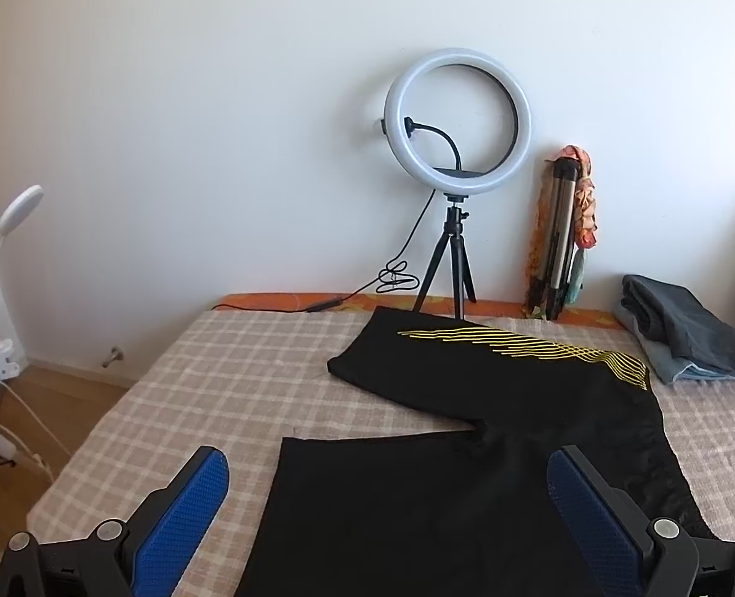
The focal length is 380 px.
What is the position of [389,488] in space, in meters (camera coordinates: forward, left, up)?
(0.343, -0.020, -0.189)

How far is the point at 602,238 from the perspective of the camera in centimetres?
65.0

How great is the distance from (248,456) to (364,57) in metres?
0.660

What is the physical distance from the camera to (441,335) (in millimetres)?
607

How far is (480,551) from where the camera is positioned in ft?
0.892

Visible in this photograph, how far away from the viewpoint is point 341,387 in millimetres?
504

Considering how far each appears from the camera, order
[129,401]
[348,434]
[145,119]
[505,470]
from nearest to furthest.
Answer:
1. [505,470]
2. [348,434]
3. [129,401]
4. [145,119]

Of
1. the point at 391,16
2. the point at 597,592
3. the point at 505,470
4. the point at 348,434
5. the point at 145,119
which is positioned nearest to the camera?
the point at 597,592

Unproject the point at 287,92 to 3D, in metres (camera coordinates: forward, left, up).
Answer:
(0.635, 0.156, 0.395)

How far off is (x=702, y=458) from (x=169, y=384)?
790 millimetres

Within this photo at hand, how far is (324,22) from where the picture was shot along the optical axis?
1.852ft

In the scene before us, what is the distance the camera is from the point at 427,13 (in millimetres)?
531

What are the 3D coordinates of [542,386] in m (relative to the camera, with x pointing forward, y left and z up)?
(0.476, -0.243, -0.119)

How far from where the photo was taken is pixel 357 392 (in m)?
0.493

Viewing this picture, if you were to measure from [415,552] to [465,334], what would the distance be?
1.264 ft

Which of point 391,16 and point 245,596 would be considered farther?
point 391,16

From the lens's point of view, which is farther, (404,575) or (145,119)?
(145,119)

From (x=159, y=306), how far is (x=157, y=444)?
581mm

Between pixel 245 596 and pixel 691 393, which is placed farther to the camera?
pixel 691 393

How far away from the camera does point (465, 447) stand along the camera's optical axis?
1.253 feet

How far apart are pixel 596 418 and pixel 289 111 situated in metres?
0.716

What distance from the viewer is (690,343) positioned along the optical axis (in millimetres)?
444

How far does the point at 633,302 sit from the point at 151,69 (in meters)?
1.119
